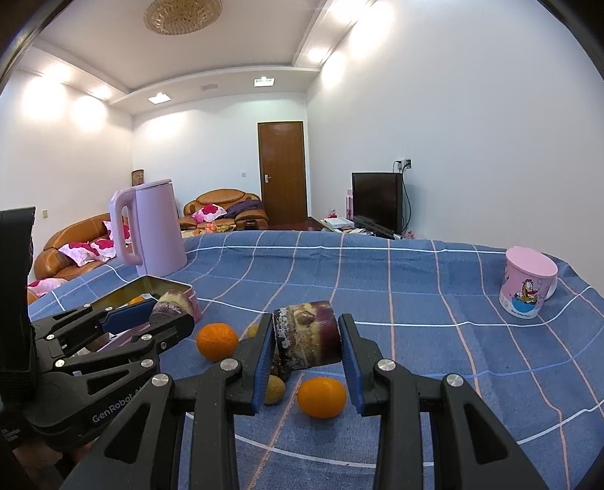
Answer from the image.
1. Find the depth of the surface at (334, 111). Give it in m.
Roughly 2.74 meters.
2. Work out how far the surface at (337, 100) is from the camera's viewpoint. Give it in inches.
Depth: 102 inches.
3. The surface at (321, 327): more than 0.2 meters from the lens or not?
No
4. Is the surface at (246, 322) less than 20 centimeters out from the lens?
No
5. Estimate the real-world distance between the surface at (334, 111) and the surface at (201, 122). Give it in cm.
My estimate is 260 centimeters.
